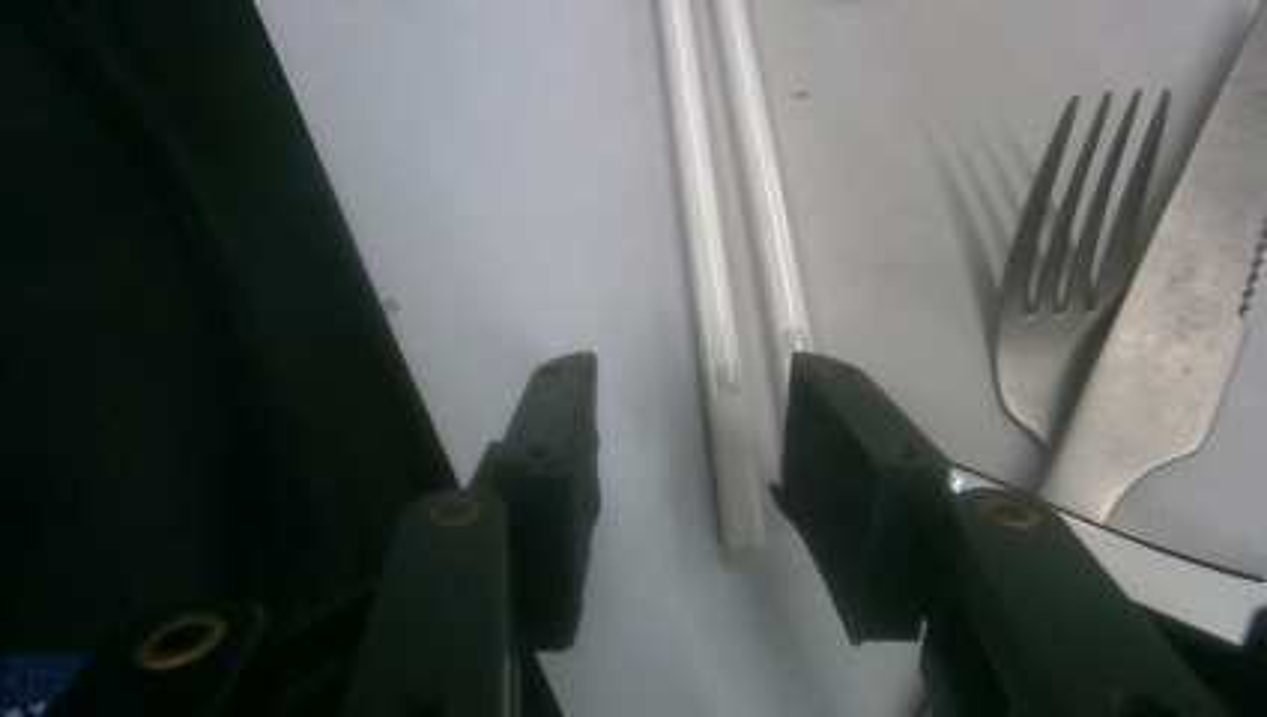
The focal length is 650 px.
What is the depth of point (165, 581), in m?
0.16
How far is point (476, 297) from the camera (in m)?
0.14
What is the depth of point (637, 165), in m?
0.14
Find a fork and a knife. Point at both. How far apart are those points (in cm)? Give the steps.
Fork: pixel (1062, 291), depth ≈ 12.9 cm
Knife: pixel (1148, 398), depth ≈ 11.9 cm
Gap in the image plane ≈ 2.3 cm
Depth gap = 12.9 − 11.9 = 1.0 cm
Straight-line distance = √(gap in the image plane² + depth gap²) = √(2.3² + 1.0²) = 2.5 cm
